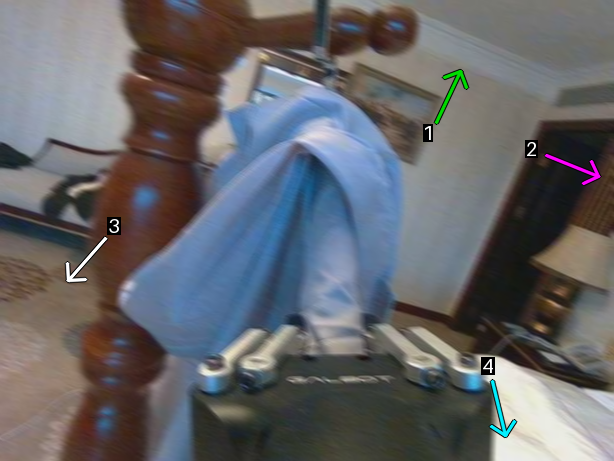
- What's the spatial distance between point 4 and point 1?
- 9.6 ft
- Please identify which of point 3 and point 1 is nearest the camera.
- Point 3
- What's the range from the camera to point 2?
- 8.5 ft
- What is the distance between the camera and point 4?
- 4.0 ft
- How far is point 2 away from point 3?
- 11.9 ft
